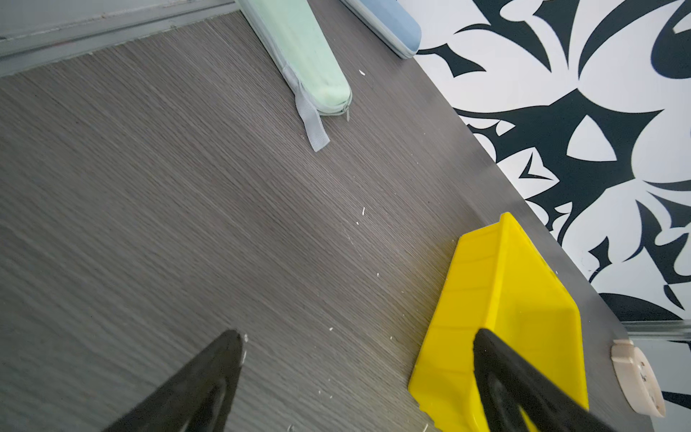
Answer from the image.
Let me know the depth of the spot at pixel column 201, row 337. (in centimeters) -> I'd estimate 15.8 centimeters.
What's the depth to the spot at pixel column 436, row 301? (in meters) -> 0.295 meters, roughly.
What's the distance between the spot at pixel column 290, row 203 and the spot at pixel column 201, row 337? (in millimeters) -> About 117 millimeters.
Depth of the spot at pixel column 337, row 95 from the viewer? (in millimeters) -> Looks like 266 millimeters.
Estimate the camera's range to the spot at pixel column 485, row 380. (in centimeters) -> Maybe 8.6 centimeters.
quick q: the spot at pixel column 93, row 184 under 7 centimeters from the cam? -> nope
